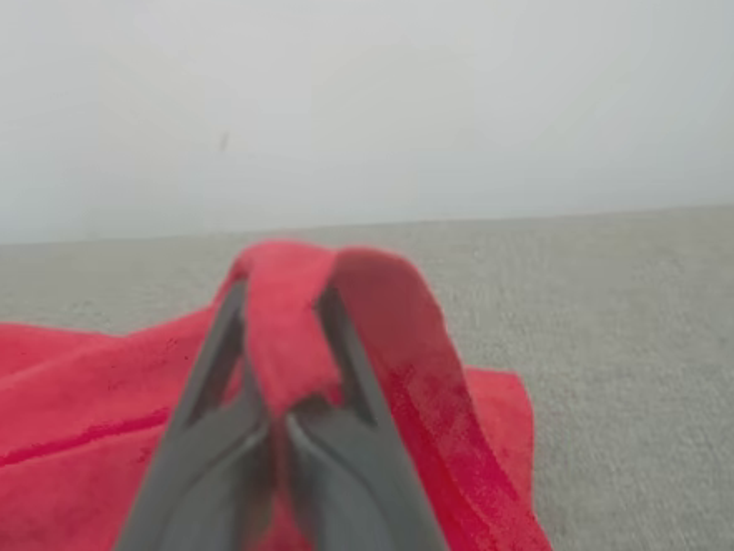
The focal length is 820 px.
Query: distance from camera to the point at (654, 468)? A rough figure will do. Say it as you would aloud.
Result: Two hundred sixty-eight millimetres.
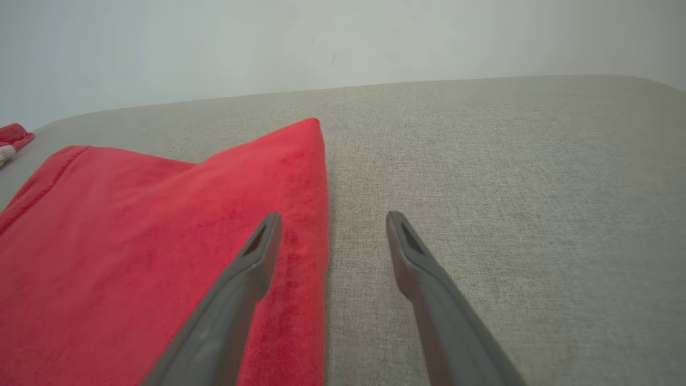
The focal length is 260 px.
Query: distance from camera to the point at (533, 283)? A rough figure will do. Say it as you would aloud.
Result: One hundred thirty-one millimetres.
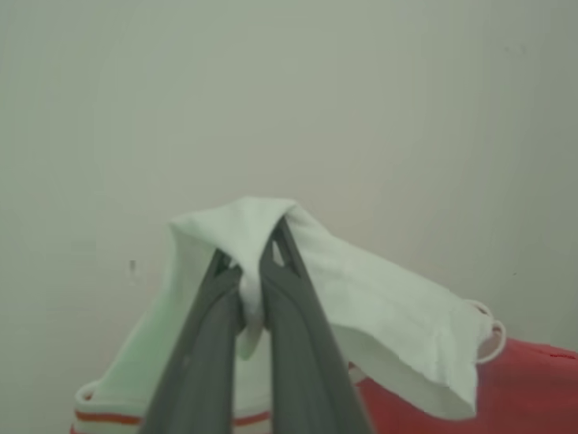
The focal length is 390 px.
Query: distance from camera to the point at (110, 289)? A rough figure will do. Say it as you would aloud.
Result: Two hundred seventy-six millimetres.
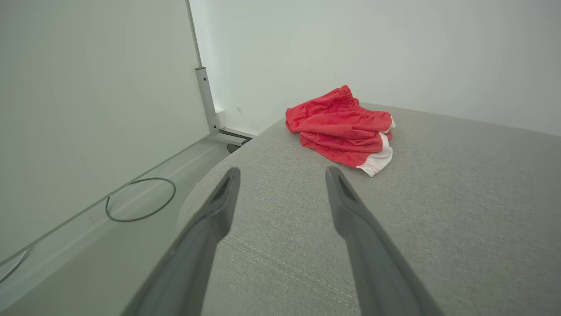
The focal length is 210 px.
Query: distance from camera to the point at (483, 150)? A rough figure will do. Say it as you would aloud.
Result: Three hundred thirteen millimetres.
